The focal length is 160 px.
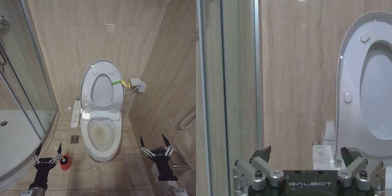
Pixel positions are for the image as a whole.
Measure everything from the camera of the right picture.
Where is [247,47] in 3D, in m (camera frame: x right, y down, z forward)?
(-0.244, -0.197, 0.815)

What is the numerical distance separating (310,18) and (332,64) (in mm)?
241

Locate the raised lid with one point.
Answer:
[382,92]

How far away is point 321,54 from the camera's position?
90.7cm

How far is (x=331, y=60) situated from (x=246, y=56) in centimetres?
47.4

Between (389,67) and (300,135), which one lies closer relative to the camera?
(389,67)

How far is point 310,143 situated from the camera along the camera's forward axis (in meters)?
0.904

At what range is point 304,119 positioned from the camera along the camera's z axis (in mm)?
912

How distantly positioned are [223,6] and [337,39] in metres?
0.613

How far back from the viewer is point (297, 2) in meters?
0.914

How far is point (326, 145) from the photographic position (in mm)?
680

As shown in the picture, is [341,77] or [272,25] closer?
[341,77]

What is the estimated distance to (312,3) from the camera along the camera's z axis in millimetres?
907

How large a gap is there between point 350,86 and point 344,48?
13.9 centimetres

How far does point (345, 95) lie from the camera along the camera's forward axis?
594 mm

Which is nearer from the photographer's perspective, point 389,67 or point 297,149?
point 389,67

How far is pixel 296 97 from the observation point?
0.918 m

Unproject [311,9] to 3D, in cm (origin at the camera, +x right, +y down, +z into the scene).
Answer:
(10.3, -39.1, 90.9)
